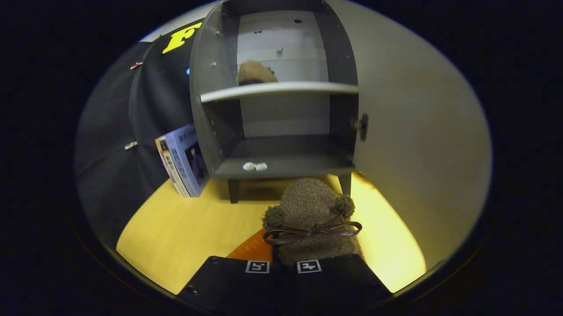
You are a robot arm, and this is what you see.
- direct distance pixel (184, 169)–the open shoe cabinet near (272, 127): 14.6 inches.
- dist pixel (243, 73) to pixel (341, 67): 10.5 inches.
- distance pixel (217, 209) to pixel (218, 181): 6.1 inches.
